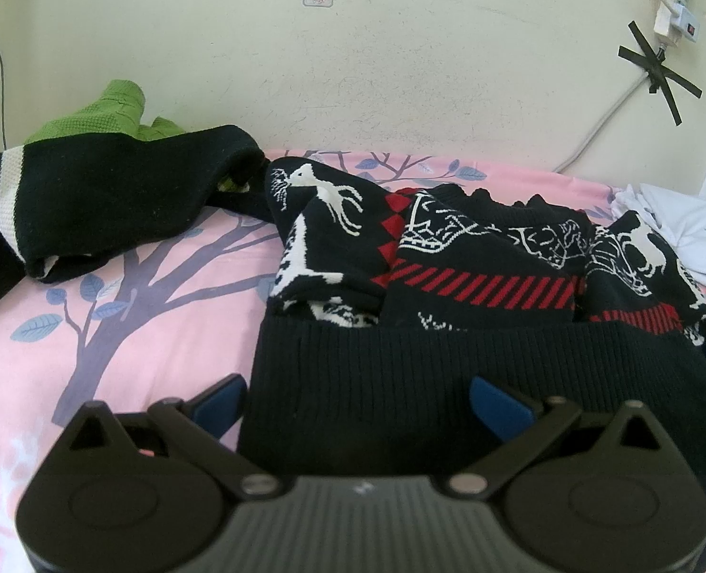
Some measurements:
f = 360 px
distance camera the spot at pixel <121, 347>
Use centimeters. 16.1 centimeters
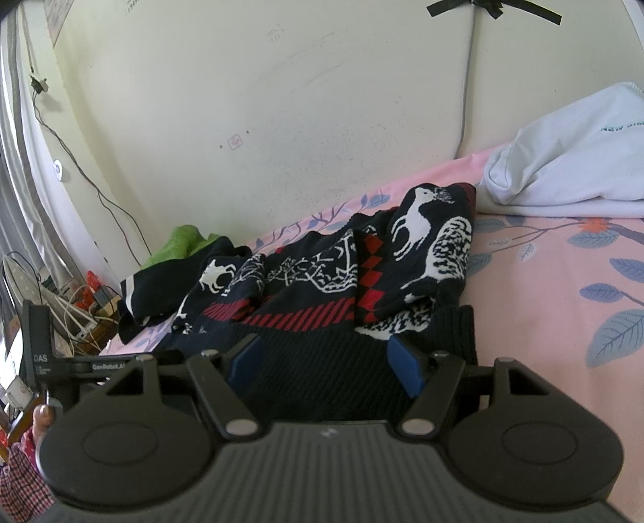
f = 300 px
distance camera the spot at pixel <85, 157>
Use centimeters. 63.6 centimeters
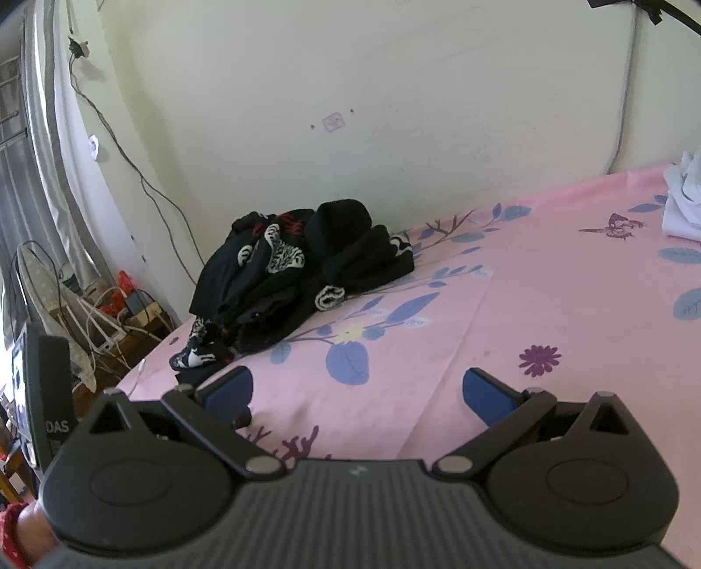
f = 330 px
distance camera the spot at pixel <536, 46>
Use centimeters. 24.0 centimeters
